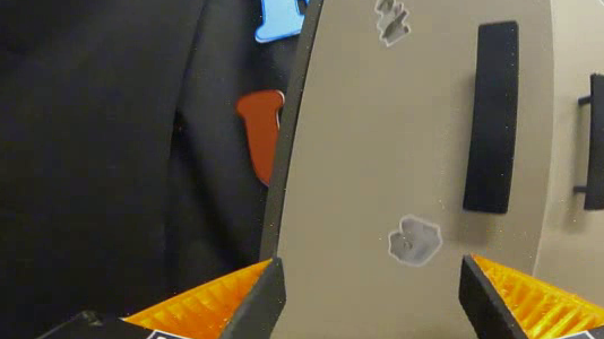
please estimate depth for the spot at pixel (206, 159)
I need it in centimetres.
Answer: 77.1
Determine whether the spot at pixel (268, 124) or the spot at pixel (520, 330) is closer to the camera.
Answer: spot at pixel (520, 330)
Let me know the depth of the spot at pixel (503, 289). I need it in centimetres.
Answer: 10.9
